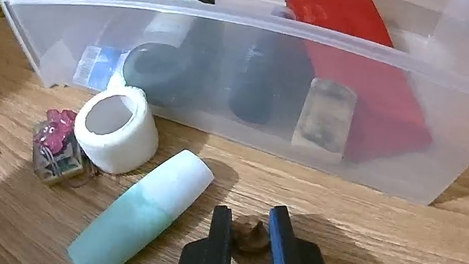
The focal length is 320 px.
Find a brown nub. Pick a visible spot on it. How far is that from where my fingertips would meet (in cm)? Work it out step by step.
Where the fingertips would meet: pixel (248, 227), depth ≈ 12.9 cm
Brown nub: pixel (251, 240), depth ≈ 12.2 cm
Ahead = object depth − fingertip depth = 12.2 − 12.9 = -0.7 cm
Right of the fingertips ≈ 0.1 cm
Down from the fingertips ≈ 0.3 cm
Distance = √(ahead² + right² + down²) = √((-0.7)² + 0.1² + 0.3²) = 0.8 cm
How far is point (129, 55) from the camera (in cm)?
13.4
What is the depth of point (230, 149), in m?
0.15
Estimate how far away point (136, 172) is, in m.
0.15
